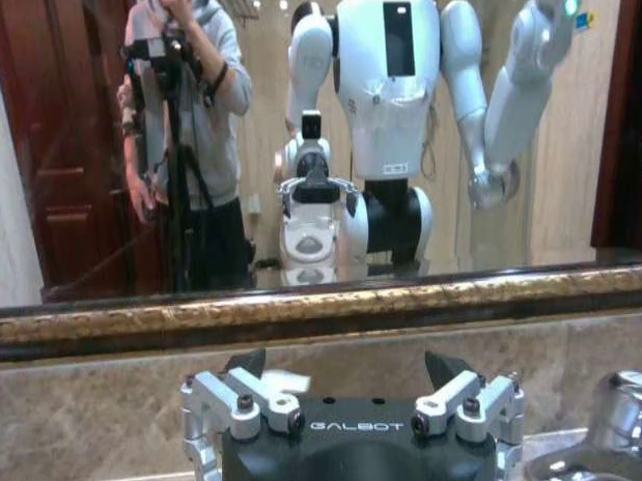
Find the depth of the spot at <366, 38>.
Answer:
48.3 centimeters
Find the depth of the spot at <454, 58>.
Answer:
53.8 centimeters
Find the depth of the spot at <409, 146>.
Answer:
50.5 centimeters
